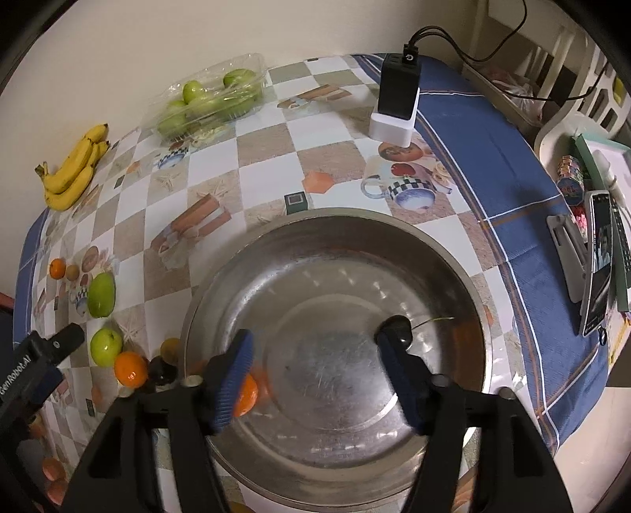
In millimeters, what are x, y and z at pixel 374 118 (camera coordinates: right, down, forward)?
(64, -165, 217)

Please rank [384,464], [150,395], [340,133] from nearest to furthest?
1. [150,395]
2. [384,464]
3. [340,133]

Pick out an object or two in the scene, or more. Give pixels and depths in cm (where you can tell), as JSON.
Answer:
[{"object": "orange", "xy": [245, 395]}, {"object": "checked tablecloth", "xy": [268, 150], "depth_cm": 24.9}, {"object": "dark cherry", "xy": [398, 330]}, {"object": "metal bowl", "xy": [414, 245], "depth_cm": 17.2}]

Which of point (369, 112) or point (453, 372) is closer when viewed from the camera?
point (453, 372)

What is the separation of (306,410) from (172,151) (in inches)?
14.25

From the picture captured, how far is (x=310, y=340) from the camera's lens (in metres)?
0.184

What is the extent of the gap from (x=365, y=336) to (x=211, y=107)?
32.2 centimetres

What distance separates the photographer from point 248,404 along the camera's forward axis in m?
0.151

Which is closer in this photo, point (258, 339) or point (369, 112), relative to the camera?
point (258, 339)

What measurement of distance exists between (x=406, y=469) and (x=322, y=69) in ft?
1.724

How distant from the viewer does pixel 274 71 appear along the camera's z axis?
316mm

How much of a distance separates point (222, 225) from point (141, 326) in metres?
0.140

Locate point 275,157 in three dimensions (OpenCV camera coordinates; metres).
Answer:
(-0.044, -0.126, 0.244)

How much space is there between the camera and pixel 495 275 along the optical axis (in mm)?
180

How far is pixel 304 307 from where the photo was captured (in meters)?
0.192

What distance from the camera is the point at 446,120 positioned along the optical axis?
0.806ft

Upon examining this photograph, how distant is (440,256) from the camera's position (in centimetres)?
16.2

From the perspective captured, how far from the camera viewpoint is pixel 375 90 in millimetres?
274
